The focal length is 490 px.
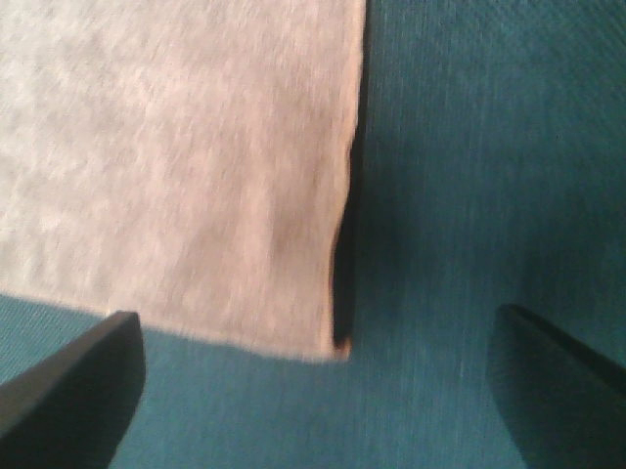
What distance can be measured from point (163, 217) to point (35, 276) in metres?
0.072

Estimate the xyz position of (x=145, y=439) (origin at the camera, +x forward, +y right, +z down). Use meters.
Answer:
(0.201, -0.068, 0.090)

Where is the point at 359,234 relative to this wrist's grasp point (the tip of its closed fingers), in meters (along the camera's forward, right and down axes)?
(0.031, 0.014, -0.026)

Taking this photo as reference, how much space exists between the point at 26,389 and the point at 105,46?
124 mm

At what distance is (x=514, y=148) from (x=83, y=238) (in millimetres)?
156

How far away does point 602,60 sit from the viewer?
121 millimetres

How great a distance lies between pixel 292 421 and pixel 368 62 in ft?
0.406

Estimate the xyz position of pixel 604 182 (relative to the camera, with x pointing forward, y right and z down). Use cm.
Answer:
(12.6, 7.4, -0.9)

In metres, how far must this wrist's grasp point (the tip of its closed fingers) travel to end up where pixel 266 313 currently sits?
0.051

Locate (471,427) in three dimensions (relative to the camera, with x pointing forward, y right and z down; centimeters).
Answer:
(15.1, 4.9, 6.4)

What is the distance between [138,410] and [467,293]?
0.140 meters

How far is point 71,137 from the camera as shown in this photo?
18.0 cm

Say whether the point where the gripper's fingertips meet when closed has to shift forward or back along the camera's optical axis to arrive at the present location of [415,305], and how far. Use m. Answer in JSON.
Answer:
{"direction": "forward", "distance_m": 0.029}

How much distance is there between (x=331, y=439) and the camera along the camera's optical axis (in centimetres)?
17.0

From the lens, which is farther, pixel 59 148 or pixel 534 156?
pixel 59 148

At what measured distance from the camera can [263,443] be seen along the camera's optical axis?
180 mm

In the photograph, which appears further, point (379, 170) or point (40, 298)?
point (40, 298)

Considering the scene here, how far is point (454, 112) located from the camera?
0.443ft

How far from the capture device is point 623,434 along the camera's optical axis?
0.242 ft

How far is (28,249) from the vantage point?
0.201 metres

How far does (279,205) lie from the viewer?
0.158m

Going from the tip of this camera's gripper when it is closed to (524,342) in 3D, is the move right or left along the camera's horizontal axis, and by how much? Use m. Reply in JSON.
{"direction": "right", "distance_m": 0.044}

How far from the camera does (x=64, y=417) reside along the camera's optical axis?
85mm
